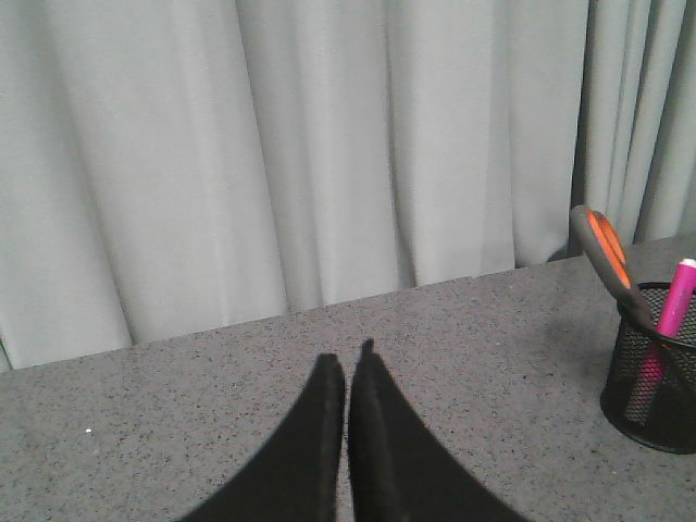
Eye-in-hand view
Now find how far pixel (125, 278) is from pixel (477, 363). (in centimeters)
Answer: Roughly 35.1 cm.
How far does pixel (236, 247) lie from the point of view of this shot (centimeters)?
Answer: Roughly 51.8 cm.
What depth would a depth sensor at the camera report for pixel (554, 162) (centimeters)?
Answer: Roughly 65.4 cm.
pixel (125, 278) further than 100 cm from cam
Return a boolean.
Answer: False
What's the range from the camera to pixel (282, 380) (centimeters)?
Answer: Roughly 47.8 cm.
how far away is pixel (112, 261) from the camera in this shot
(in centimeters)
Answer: Roughly 52.1 cm.
